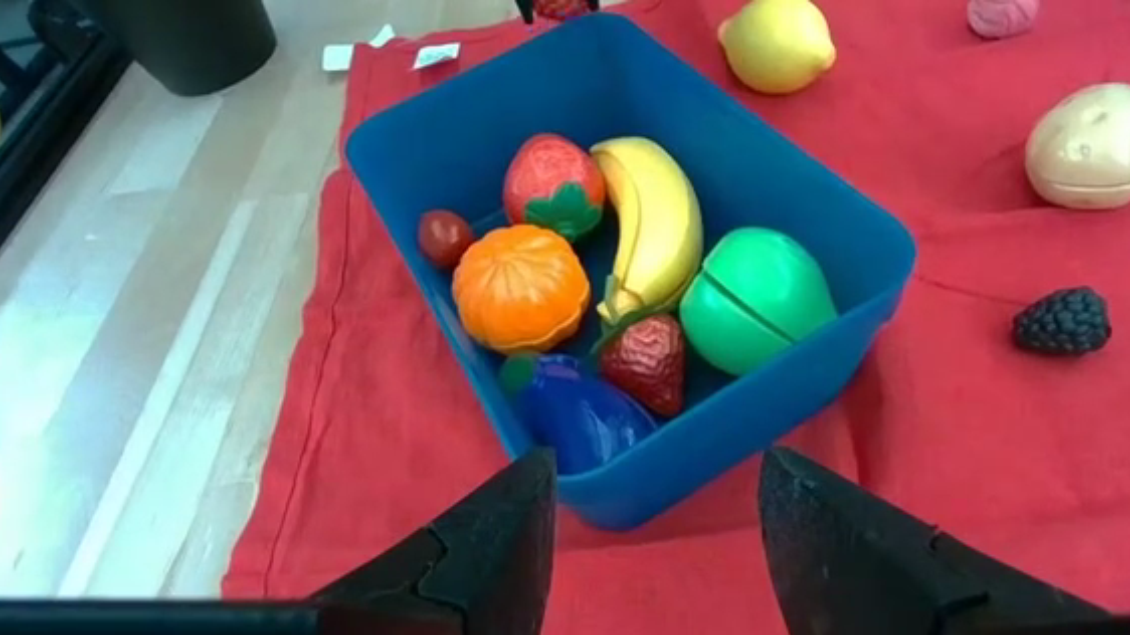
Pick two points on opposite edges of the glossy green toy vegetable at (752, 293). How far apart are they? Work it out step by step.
True size ≈ 4.7 cm
Opposite edges: (687, 335), (811, 257)
Size in the image = sqrt((811 - 687)^2 + (335 - 257)^2) = 146 px
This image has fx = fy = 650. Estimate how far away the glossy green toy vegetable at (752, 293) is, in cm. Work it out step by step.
Depth = focal length * true size / size in the image = 650 * 4.7 / 146 = 20.9 cm
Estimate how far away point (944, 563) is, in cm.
6.6
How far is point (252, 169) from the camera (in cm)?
37.2
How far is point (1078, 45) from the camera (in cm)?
30.4
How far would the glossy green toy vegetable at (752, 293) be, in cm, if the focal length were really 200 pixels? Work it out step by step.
Depth = focal length * true size / size in the image = 200 * 4.7 / 146 = 6.4 cm
